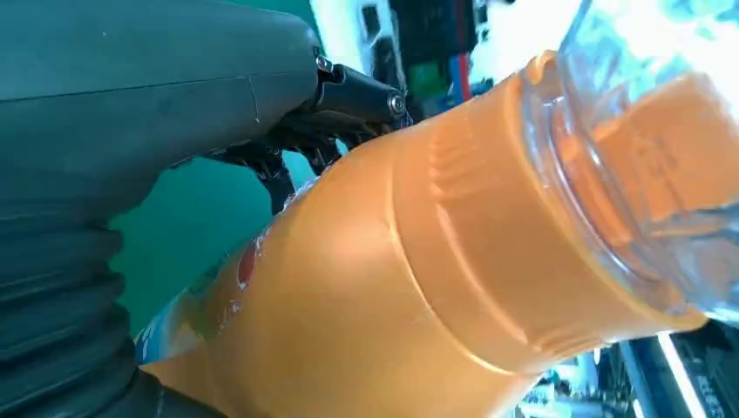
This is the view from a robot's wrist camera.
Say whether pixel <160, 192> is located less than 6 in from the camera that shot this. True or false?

False.

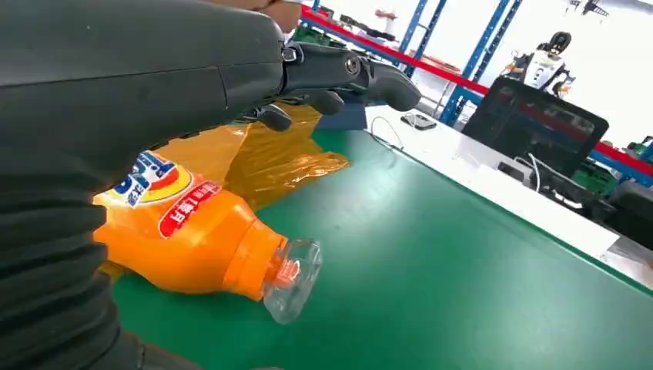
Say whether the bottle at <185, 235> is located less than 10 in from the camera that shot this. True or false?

True.

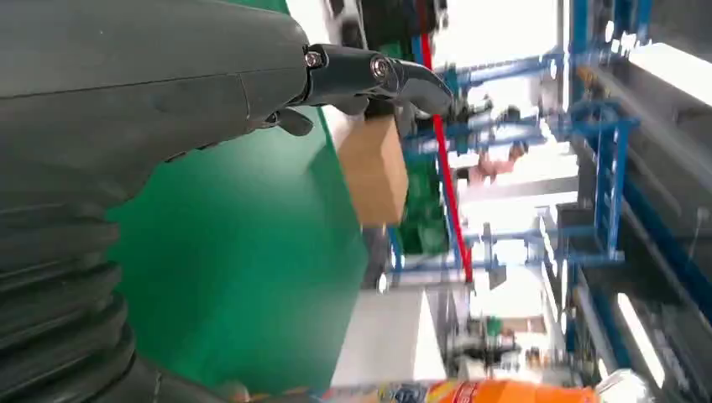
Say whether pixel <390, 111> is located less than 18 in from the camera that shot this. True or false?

False.

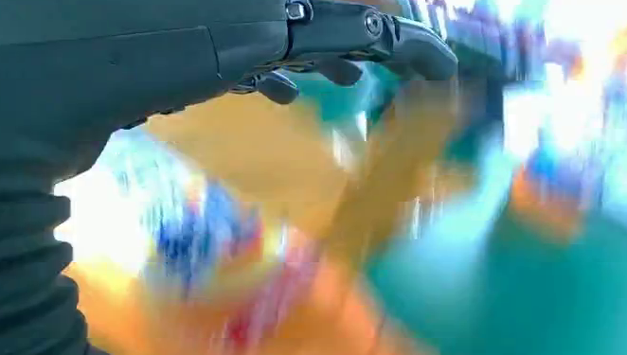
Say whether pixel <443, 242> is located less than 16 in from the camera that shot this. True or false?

True.

